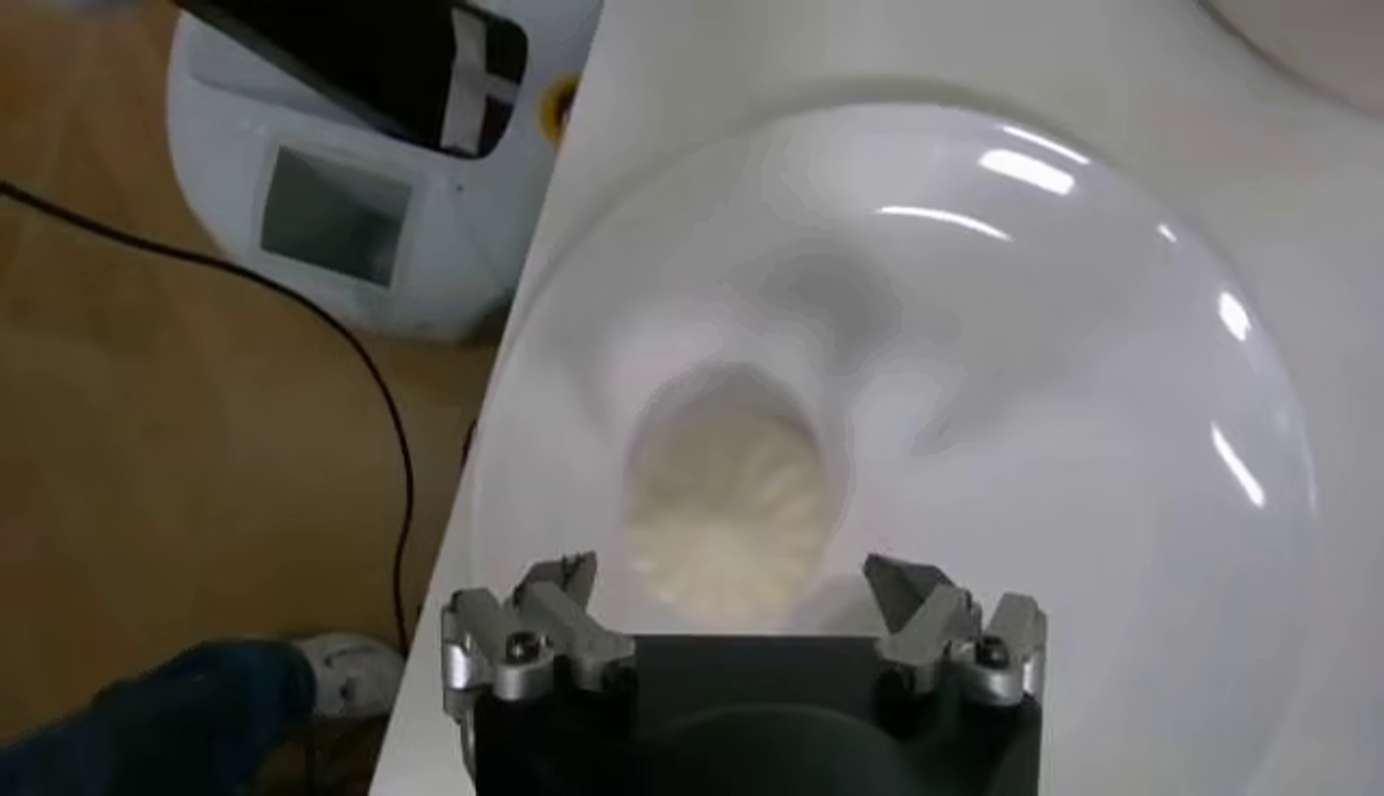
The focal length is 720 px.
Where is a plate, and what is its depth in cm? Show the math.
Location: (900, 258)
Endpoints: (549, 279), (1311, 558)
Apparent size = sqrt((1311 - 549)^2 + (558 - 279)^2) = 811 px
Real size ≈ 30.6 cm
Depth = focal length * real size / apparent size = 720 * 30.6 / 811 = 27.2 cm
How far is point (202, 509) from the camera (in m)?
1.06
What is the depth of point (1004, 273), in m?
0.28
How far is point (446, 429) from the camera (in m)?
1.06
